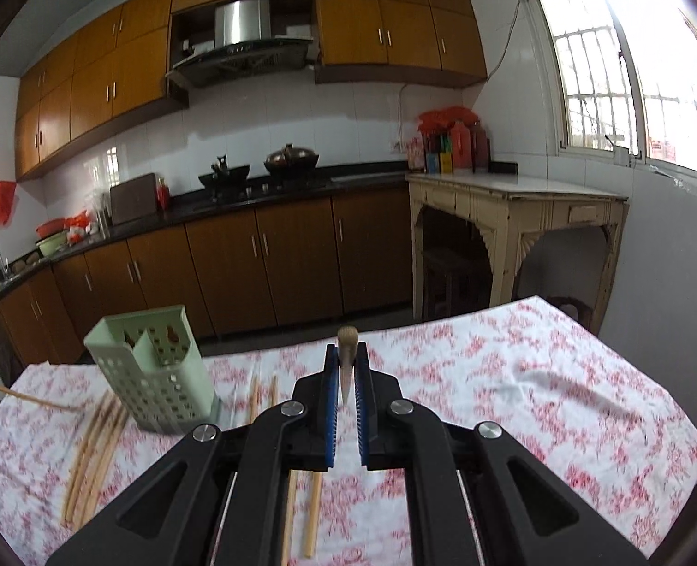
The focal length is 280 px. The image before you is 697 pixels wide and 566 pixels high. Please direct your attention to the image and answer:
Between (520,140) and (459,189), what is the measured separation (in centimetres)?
98.2

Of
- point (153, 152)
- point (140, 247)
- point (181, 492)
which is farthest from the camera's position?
point (153, 152)

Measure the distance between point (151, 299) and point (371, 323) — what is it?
126.7 centimetres

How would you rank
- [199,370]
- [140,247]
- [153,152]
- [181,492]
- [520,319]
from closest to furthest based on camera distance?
1. [181,492]
2. [199,370]
3. [520,319]
4. [140,247]
5. [153,152]

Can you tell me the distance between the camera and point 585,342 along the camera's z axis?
1.131 ft

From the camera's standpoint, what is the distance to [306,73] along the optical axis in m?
1.518

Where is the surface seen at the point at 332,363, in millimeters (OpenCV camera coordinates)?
(-6, 31, 107)

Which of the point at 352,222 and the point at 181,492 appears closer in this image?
the point at 181,492

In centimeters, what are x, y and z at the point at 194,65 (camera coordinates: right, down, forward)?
(-82.0, -116.0, 101.1)

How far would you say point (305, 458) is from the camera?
6.6 centimetres

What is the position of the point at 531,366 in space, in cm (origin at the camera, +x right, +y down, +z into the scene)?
(25.7, 11.8, 32.8)

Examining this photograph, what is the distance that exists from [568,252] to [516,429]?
1.408 meters

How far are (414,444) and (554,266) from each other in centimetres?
168.9

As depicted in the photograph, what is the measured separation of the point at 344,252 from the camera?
1.466 metres

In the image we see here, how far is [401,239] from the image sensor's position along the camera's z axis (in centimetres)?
150.0

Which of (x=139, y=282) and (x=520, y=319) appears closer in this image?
(x=520, y=319)

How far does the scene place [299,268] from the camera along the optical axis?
1.449 m

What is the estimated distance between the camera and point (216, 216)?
1253 millimetres

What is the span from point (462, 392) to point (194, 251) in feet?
4.513

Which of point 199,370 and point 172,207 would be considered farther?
point 172,207

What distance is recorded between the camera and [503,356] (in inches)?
14.18

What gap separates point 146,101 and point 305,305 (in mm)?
1551

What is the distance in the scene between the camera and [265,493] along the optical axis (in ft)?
0.156
